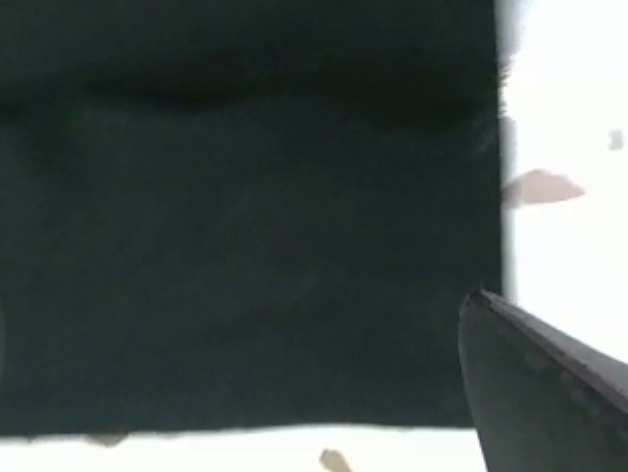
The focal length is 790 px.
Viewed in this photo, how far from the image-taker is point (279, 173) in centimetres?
22.4

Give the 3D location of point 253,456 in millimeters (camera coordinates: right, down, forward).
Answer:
(-21, 76, 274)

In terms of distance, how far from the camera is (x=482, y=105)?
0.211 m

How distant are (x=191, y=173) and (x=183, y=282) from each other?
0.037 meters

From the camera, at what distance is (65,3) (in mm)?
205

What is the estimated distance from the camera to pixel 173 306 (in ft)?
0.811

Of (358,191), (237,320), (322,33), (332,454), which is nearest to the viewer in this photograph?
(322,33)

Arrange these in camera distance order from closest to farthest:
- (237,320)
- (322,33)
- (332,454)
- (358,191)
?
(322,33), (358,191), (237,320), (332,454)

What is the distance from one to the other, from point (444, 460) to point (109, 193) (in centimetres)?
14.0

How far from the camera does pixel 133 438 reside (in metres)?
0.275

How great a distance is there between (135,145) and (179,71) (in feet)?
0.087

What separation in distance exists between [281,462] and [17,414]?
0.095 metres

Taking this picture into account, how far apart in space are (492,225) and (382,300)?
0.129 ft

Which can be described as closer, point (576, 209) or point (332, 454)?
point (576, 209)

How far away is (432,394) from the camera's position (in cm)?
25.5

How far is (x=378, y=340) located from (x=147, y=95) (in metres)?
0.102

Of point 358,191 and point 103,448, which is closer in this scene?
point 358,191

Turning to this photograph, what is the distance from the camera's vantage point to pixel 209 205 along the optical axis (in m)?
0.230

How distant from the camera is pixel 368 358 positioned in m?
0.250

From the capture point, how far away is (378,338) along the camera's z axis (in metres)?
0.247

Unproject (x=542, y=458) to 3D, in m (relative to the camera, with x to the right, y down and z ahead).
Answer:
(0.031, 0.031, 0.114)

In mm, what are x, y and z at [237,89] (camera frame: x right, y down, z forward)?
(-21, -40, 213)
